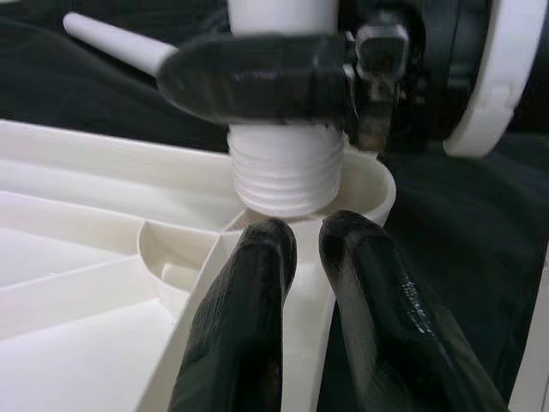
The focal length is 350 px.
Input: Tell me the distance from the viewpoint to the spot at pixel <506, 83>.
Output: 0.083 m
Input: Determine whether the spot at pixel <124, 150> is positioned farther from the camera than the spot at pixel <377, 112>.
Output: Yes
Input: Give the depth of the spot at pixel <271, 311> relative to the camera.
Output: 0.062 m
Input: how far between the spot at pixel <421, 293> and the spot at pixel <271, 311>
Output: 0.027 m
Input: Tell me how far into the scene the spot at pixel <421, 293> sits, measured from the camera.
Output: 0.063 m
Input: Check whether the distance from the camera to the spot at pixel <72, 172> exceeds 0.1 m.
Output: Yes
